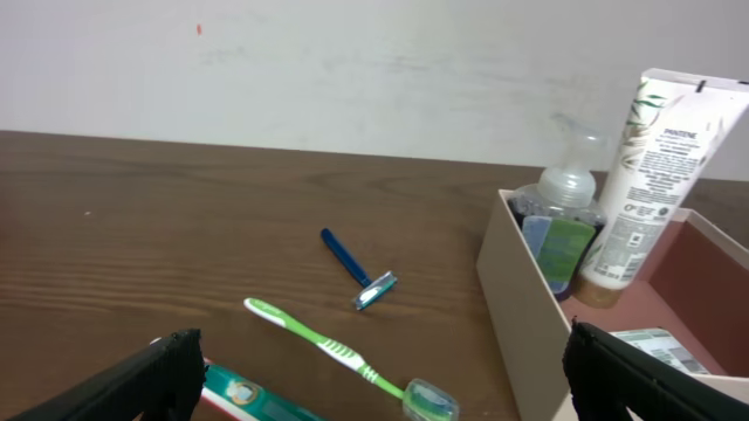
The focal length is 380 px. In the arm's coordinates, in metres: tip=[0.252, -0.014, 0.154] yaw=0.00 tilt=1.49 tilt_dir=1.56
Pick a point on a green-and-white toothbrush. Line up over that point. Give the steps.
Green-and-white toothbrush: at (430, 399)
Where the gripper would land: below the picture
Error right in the picture: about 0.052 m
Error up in the picture: about 0.082 m
Picture right, in the arm's axes = (cos(yaw), sin(yaw)) = (cos(0.00), sin(0.00)) = (1.000, 0.000)
Picture up, in the arm's axes = (-sin(yaw), cos(yaw)) = (0.000, 1.000)
Move = error right * picture right + error up * picture up = 0.052 * (1.000, 0.000) + 0.082 * (0.000, 1.000) = (0.052, 0.082) m
New position = tip + move = (0.252, -0.014) + (0.052, 0.082) = (0.304, 0.068) m
Length of the move = sqrt(0.052^2 + 0.082^2) = 0.097 m
Lined up to begin with (within 0.02 m)? 0.097 >= 0.02, so no
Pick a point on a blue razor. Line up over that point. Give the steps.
Blue razor: at (376, 288)
Where the gripper would land: below the picture
Error right in the picture: about 0.017 m
Error up in the picture: about 0.188 m
Picture right, in the arm's axes = (cos(yaw), sin(yaw)) = (cos(0.00), sin(0.00)) = (1.000, 0.000)
Picture up, in the arm's axes = (-sin(yaw), cos(yaw)) = (0.000, 1.000)
Move = error right * picture right + error up * picture up = 0.017 * (1.000, 0.000) + 0.188 * (0.000, 1.000) = (0.017, 0.188) m
New position = tip + move = (0.252, -0.014) + (0.017, 0.188) = (0.269, 0.174) m
Length of the move = sqrt(0.017^2 + 0.188^2) = 0.189 m
Lined up to begin with (within 0.02 m)? 0.189 >= 0.02, so no
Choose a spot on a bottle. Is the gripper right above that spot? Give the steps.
Bottle: at (557, 212)
Where the gripper would land: below the picture
Error right in the picture: about 0.152 m
Error up in the picture: about 0.196 m
Picture right, in the arm's axes = (cos(yaw), sin(yaw)) = (cos(0.00), sin(0.00)) = (1.000, 0.000)
Picture up, in the arm's axes = (-sin(yaw), cos(yaw)) = (0.000, 1.000)
Move = error right * picture right + error up * picture up = 0.152 * (1.000, 0.000) + 0.196 * (0.000, 1.000) = (0.152, 0.196) m
New position = tip + move = (0.252, -0.014) + (0.152, 0.196) = (0.404, 0.182) m
Length of the move = sqrt(0.152^2 + 0.196^2) = 0.248 m
Lined up (within 0.02 m)? 0.248 >= 0.02, so no
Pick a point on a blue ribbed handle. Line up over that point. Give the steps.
Blue ribbed handle: at (336, 247)
Where the gripper would land: below the picture
Error right in the picture: about -0.024 m
Error up in the picture: about 0.248 m
Picture right, in the arm's axes = (cos(yaw), sin(yaw)) = (cos(0.00), sin(0.00)) = (1.000, 0.000)
Picture up, in the arm's axes = (-sin(yaw), cos(yaw)) = (0.000, 1.000)
Move = error right * picture right + error up * picture up = -0.024 * (1.000, 0.000) + 0.248 * (0.000, 1.000) = (-0.024, 0.248) m
New position = tip + move = (0.252, -0.014) + (-0.024, 0.248) = (0.228, 0.234) m
Length of the move = sqrt((-0.024)^2 + 0.248^2) = 0.249 m
Lined up to begin with (within 0.02 m)? 0.249 >= 0.02, so no
